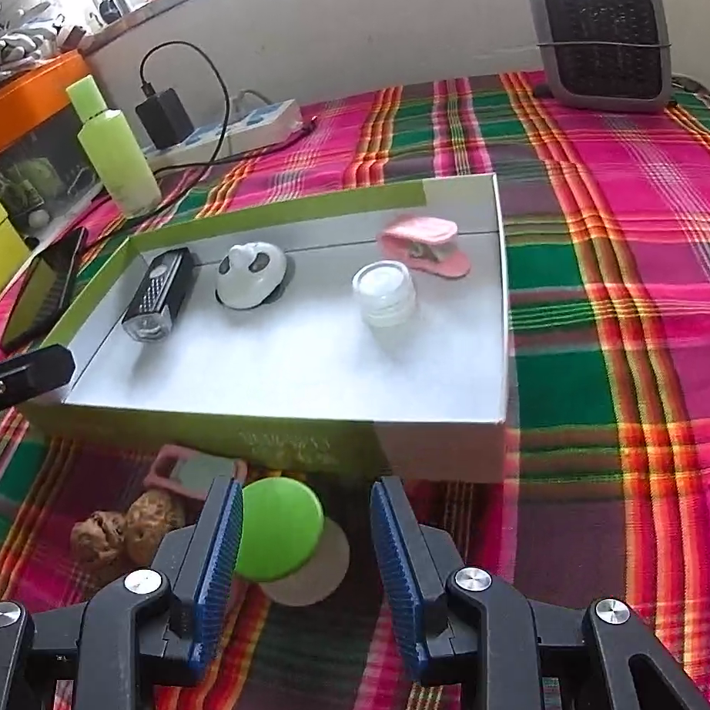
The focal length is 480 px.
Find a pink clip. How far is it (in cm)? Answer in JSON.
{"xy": [422, 242], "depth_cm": 20.8}
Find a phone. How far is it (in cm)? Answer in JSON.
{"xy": [45, 291], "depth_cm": 37.5}
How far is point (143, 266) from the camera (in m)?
0.32
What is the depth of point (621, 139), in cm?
25.8
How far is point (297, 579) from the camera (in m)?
0.12
